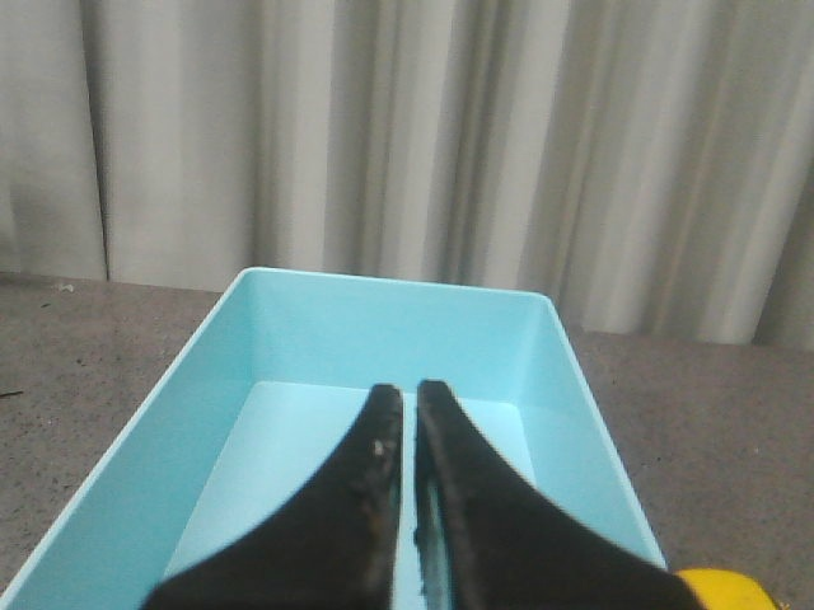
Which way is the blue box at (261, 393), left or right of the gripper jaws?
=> Left
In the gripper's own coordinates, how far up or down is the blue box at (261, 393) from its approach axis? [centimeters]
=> Down by 19.5 cm
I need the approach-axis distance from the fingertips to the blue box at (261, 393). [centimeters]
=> 35.3 cm
